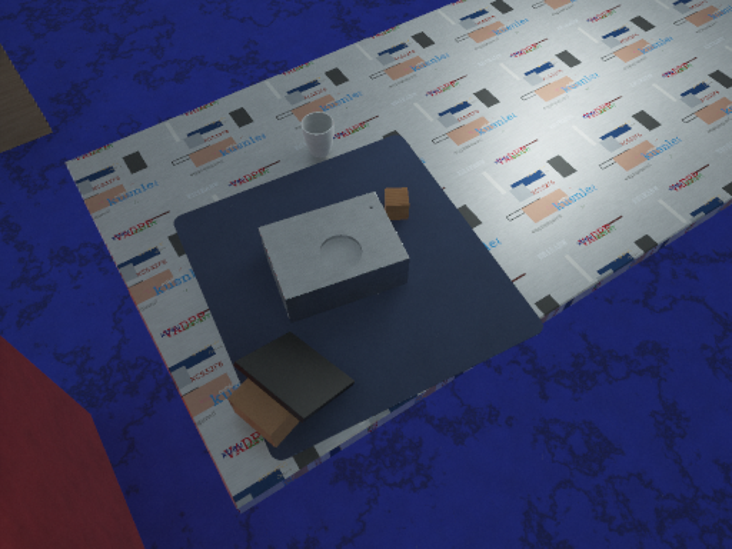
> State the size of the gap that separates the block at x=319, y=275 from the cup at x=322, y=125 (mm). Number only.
131
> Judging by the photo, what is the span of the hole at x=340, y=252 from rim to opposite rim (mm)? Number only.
54
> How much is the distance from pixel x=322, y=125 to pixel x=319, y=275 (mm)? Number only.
289
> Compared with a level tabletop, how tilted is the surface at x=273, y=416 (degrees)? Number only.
1
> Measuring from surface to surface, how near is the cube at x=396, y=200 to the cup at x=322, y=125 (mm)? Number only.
120
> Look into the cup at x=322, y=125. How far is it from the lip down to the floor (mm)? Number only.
55
